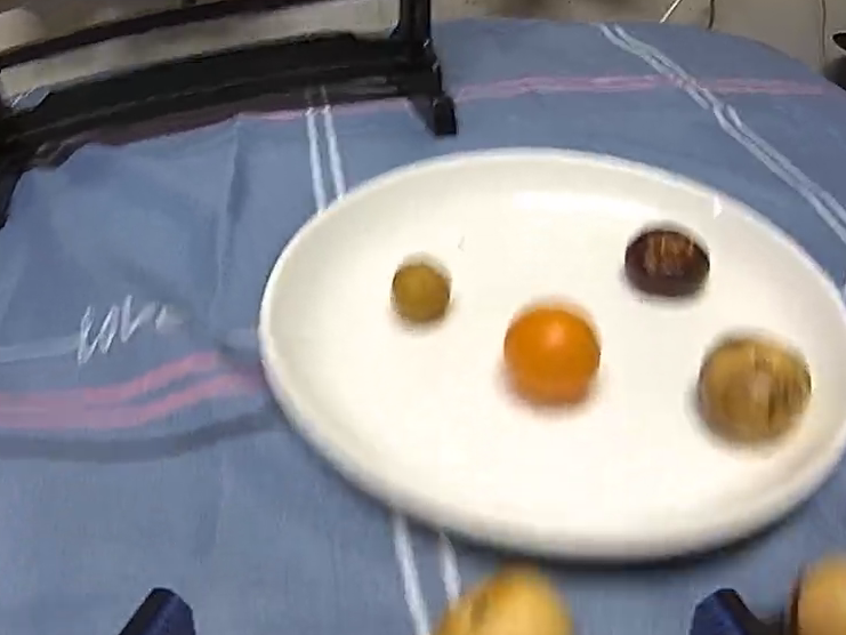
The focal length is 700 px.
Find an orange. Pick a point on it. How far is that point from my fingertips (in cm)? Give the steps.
Where the fingertips would meet: at (437, 586), depth ≈ 13.1 cm
Orange: at (550, 346), depth ≈ 25.7 cm
Forward = object depth - fingertip depth = 25.7 - 13.1 = 12.6 cm
Right of the fingertips ≈ 4.2 cm
Down from the fingertips ≈ -5.6 cm
Total distance = √(forward² + right² + down²) = √(12.6² + 4.2² + (-5.6)²) = 14.4 cm
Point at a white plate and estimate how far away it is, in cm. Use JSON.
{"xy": [411, 414], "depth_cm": 27.4}
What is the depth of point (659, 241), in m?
0.32
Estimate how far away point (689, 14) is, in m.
1.09
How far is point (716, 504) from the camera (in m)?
0.24
